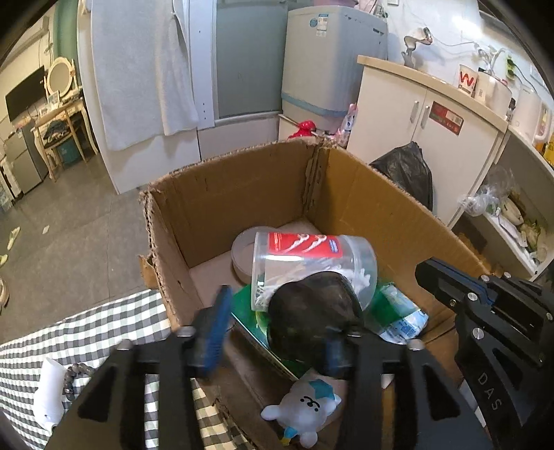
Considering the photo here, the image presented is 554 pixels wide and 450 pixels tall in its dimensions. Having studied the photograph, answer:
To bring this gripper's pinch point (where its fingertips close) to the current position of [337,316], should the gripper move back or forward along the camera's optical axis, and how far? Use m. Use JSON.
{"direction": "back", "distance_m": 0.038}

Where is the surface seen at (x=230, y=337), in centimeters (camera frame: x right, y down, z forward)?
(-4.4, 11.4, 22.4)

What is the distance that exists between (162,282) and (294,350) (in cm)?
8.3

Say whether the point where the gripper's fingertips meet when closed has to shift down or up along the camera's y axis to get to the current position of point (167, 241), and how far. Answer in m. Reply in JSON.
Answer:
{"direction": "up", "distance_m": 0.032}

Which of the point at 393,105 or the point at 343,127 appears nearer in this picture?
the point at 393,105

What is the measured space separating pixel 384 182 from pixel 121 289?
37.84 inches

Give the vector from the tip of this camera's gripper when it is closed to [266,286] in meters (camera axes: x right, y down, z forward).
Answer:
(-0.001, -0.004, 0.000)

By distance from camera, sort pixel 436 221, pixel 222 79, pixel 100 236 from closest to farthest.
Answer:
pixel 436 221
pixel 100 236
pixel 222 79

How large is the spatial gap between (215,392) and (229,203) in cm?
20.2

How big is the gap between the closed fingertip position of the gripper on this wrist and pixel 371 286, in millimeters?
73

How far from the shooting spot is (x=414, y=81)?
52.9 centimetres

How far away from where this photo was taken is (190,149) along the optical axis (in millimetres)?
1214

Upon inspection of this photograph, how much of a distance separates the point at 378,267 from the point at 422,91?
32.28 inches

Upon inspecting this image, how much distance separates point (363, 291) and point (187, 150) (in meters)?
1.35

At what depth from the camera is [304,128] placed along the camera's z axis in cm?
100.1

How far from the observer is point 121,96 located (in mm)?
706

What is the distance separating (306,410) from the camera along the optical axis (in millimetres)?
129

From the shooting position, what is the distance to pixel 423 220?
0.17 metres

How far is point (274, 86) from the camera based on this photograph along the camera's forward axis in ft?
3.85

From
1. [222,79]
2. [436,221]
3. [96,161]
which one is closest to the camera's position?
[436,221]

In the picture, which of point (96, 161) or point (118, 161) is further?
point (96, 161)

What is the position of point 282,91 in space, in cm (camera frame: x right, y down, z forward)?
(9.1, -97.0, 118.1)

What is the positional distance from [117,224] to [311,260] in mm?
1206

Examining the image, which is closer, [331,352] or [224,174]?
[331,352]

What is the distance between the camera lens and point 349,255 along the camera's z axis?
14.1 centimetres

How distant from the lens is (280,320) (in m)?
0.11

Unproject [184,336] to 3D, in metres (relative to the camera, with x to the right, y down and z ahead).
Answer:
(-0.034, 0.040, 0.074)
